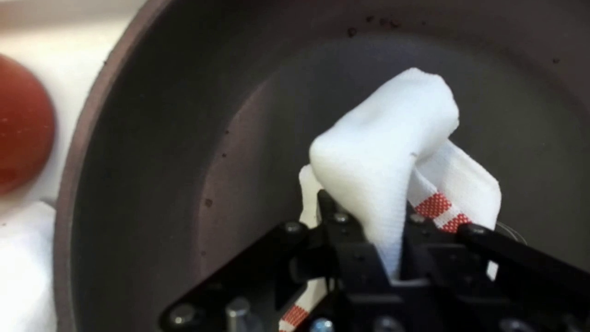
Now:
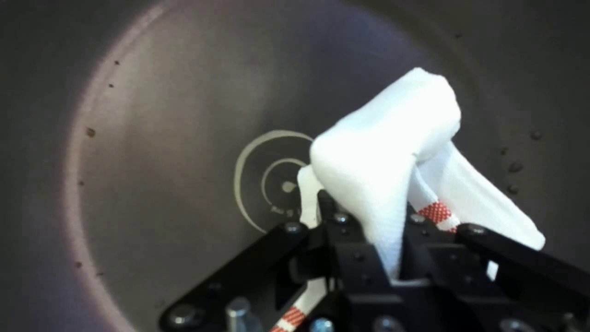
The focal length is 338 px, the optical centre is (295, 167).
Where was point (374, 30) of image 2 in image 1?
[470, 67]
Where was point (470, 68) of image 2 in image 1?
[571, 90]
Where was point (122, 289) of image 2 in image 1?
out of view
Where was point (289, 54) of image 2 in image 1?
hidden
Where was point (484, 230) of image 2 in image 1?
on the gripper
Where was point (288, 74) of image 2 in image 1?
hidden
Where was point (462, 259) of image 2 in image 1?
on the gripper
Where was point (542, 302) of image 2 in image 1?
on the gripper
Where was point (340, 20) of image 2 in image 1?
[437, 62]
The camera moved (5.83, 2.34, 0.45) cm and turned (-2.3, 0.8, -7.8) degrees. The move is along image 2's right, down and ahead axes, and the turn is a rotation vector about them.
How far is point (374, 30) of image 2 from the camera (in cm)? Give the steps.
In image 1: (470, 67)
Lens distortion: small
With the camera's turn undone = (470, 67) rotated by (2.3, -0.8, 7.8) degrees = (479, 78)
Parallax in x = 479 − 374 = 105 px
Pixels from centre = 479 − 295 = 184 px
Depth = (focal length × move right − pixels from centre × move ahead) / parallax = (338 × 5.83 − 184 × 0.45) / 105 = (1970.54 − 82.8) / 105 = 1887.74 / 105 = 18.0 cm
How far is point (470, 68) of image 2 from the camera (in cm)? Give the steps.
In image 1: (571, 90)
Lens distortion: small
With the camera's turn undone = (571, 90) rotated by (2.3, -0.8, 7.8) degrees = (574, 114)
Parallax in x = 574 − 470 = 104 px
Pixels from centre = 574 − 295 = 279 px
Depth = (focal length × move right − pixels from centre × move ahead) / parallax = (338 × 5.83 − 279 × 0.45) / 104 = (1970.54 − 125.55) / 104 = 1844.99 / 104 = 17.7 cm
